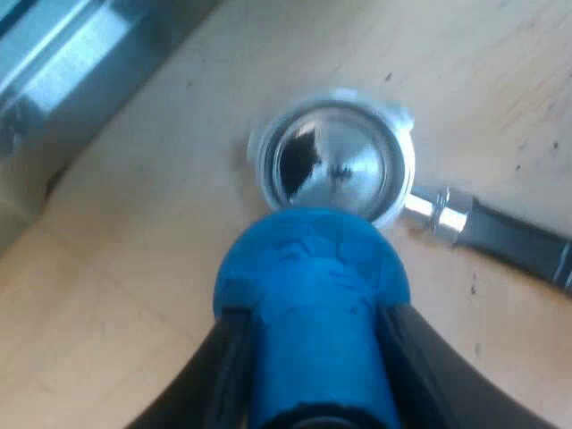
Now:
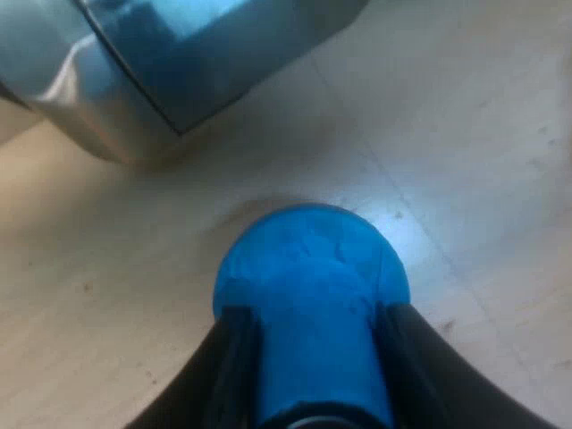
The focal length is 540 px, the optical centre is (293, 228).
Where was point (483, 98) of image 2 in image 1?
[176, 208]
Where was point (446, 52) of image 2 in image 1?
[140, 185]
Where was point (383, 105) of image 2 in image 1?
[105, 235]
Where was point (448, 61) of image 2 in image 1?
[143, 190]
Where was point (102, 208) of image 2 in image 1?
out of view
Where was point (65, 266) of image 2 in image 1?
out of view
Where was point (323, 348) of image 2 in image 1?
moved
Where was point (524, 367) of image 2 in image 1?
hidden
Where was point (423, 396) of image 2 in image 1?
on the gripper
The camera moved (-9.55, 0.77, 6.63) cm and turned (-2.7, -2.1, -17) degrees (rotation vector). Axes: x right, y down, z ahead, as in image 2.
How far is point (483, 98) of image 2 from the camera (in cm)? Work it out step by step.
Same point in image 1: (176, 208)
Lens distortion: small
Corrected for the turn = (176, 208) rotated by (2.7, 2.1, 17) degrees = (210, 153)
Shift in x = 210 - 483 = -273 px
Pixels from centre = 210 - 293 = -83 px
Depth = (focal length × move right - pixels from centre × move ahead) / shift = (540 × (-9.55) - (-83) × 6.63) / (-273) = (-5157 - (-550.29)) / (-273) = -4606.71 / (-273) = 16.9 cm
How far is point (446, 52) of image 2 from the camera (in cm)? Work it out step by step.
Same point in image 1: (140, 185)
Lens distortion: small
Corrected for the turn = (140, 185) rotated by (2.7, 2.1, 17) degrees = (183, 120)
Shift in x = 183 - 446 = -263 px
Pixels from centre = 183 - 293 = -110 px
Depth = (focal length × move right - pixels from centre × move ahead) / shift = (540 × (-9.55) - (-110) × 6.63) / (-263) = (-5157 - (-729.3)) / (-263) = -4427.7 / (-263) = 16.8 cm
